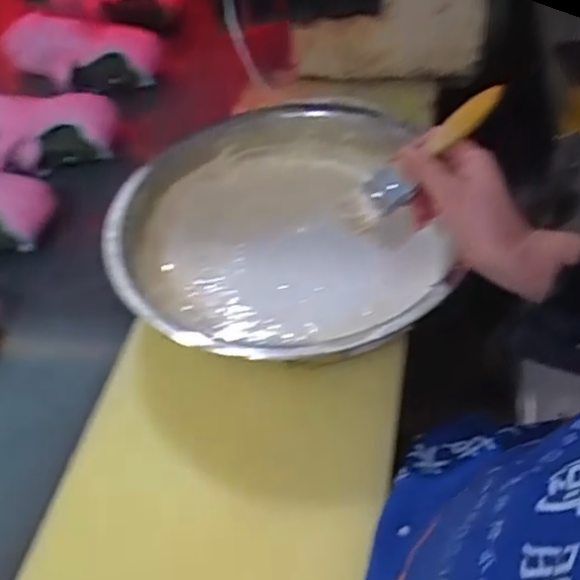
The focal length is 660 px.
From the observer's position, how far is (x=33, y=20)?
1159 mm

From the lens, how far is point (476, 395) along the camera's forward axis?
3.359 feet

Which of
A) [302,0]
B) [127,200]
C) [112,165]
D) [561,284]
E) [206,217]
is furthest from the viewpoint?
[112,165]

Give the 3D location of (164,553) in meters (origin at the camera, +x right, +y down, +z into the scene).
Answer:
(-0.100, 0.211, 0.526)

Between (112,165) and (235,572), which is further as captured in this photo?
(112,165)

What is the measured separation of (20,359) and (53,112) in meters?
0.463

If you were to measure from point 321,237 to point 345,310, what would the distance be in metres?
0.102

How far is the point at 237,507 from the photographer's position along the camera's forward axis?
548 millimetres

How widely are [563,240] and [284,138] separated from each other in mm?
348

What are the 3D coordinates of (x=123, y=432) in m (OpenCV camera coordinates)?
(-0.136, 0.116, 0.539)

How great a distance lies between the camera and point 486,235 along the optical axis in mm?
512

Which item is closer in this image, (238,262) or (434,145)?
(434,145)

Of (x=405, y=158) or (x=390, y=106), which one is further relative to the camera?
(x=390, y=106)

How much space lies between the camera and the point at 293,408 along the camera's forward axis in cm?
56.9

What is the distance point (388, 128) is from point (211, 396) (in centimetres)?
34.0

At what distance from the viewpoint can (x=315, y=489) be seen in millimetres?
555

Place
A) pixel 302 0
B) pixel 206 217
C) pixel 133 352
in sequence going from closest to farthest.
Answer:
1. pixel 133 352
2. pixel 206 217
3. pixel 302 0

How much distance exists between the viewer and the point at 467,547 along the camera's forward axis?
355mm

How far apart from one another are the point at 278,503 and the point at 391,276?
0.232 meters

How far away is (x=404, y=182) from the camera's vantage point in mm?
531

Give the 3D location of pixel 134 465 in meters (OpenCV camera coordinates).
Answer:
(-0.128, 0.144, 0.539)

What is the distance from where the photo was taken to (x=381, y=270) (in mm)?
636

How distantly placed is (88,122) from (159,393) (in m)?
0.701
